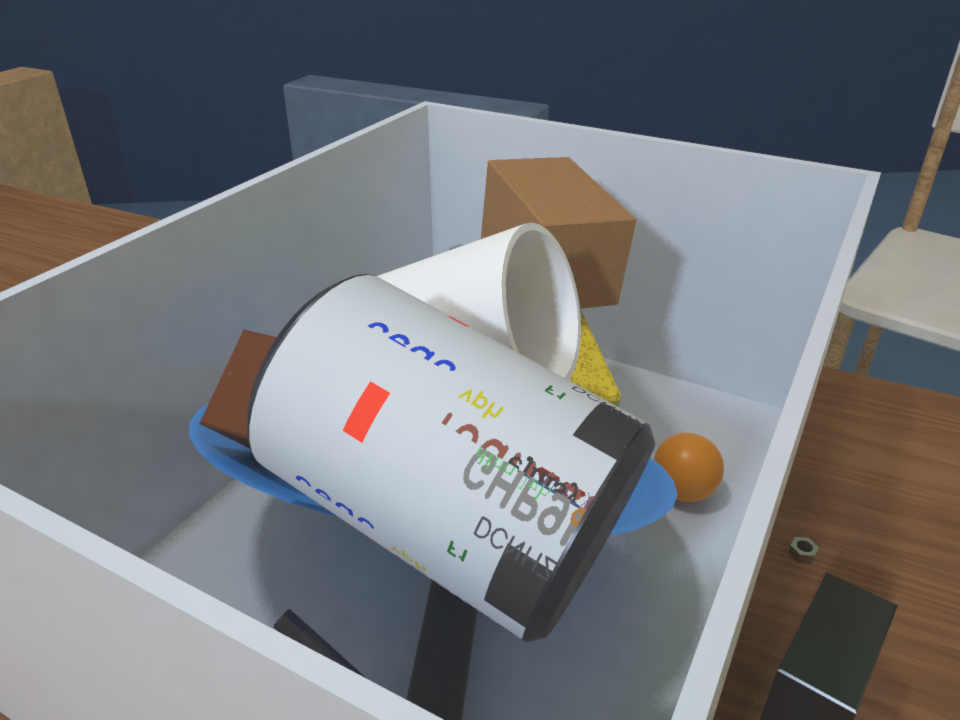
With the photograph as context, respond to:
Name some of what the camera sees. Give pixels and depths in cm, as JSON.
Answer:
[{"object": "can", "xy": [446, 448], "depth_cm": 20.7}, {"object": "box", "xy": [567, 216], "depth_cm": 37.5}]

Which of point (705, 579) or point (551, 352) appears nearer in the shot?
point (551, 352)

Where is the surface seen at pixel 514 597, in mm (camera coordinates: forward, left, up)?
(203, -9, -63)

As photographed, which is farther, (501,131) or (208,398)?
(501,131)

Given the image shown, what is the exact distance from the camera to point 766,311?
0.49 m

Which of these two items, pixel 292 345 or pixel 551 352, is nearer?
pixel 292 345

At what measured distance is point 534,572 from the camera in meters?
0.20

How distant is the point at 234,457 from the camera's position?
0.33 m

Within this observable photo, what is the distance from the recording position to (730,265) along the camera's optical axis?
48.9 centimetres

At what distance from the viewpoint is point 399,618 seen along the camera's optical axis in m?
0.38

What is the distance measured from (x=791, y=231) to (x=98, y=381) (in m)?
0.39

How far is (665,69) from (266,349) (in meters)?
2.85

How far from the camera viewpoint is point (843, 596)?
32.6cm

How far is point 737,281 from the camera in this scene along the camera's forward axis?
49.2cm

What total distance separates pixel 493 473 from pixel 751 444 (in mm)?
334

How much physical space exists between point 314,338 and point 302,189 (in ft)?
0.81

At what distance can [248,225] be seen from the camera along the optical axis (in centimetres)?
41.6

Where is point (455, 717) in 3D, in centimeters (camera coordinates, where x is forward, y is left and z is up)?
(31.5, 1.0, -14.7)
